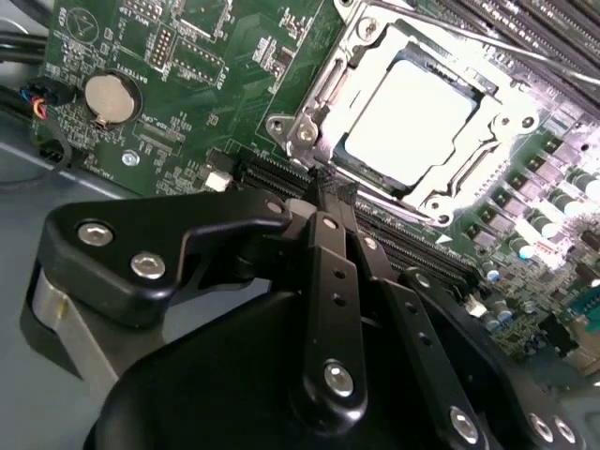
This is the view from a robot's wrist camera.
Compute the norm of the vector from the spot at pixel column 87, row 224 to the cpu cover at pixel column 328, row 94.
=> 0.107 metres
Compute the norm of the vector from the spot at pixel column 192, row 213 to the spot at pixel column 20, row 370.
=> 0.211 metres
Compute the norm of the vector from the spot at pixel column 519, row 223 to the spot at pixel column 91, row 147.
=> 0.210 metres
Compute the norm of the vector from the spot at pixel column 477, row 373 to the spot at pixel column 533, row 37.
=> 0.129 metres
